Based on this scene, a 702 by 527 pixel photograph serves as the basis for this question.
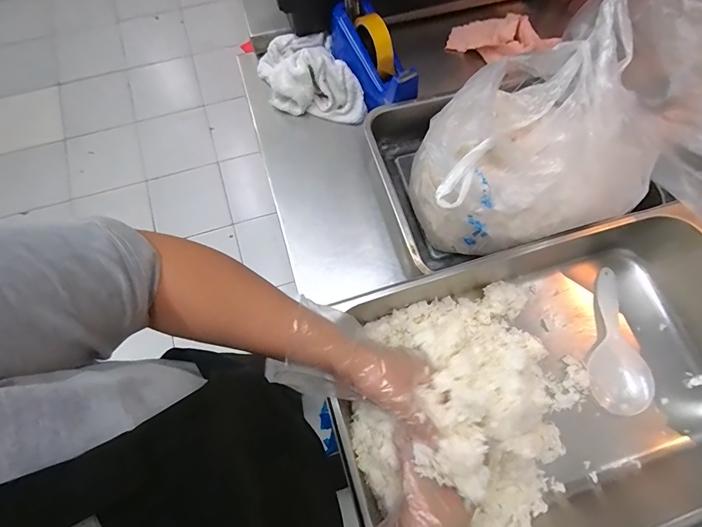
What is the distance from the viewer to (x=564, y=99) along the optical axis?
0.461m

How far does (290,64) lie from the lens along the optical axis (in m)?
0.600

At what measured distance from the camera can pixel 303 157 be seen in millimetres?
622

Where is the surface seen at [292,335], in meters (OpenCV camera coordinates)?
(-0.052, 0.063, 0.316)

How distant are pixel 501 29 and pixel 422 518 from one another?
78.3cm

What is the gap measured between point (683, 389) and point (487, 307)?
29.5 cm

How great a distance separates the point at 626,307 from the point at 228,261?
0.584m

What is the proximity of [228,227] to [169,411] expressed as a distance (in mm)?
1478

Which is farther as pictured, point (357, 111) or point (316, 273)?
point (357, 111)

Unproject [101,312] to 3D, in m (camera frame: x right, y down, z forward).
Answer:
(-0.152, 0.030, 0.220)

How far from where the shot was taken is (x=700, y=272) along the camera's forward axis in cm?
51.6

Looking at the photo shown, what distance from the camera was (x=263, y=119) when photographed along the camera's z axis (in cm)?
66.3

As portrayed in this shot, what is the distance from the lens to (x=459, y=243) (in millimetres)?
512

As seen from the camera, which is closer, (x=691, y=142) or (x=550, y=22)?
(x=691, y=142)

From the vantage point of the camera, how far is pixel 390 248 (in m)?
0.562

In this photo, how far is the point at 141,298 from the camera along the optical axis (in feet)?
0.857

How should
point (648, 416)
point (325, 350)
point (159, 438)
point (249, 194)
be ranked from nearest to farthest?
point (159, 438) → point (325, 350) → point (648, 416) → point (249, 194)

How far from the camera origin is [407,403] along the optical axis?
33.0 cm

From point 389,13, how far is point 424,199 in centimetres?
38.3

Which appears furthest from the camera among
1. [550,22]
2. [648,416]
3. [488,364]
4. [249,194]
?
[249,194]

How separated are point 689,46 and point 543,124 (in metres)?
0.187

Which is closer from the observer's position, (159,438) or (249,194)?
(159,438)

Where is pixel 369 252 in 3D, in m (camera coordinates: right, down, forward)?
(0.029, -0.017, 0.566)
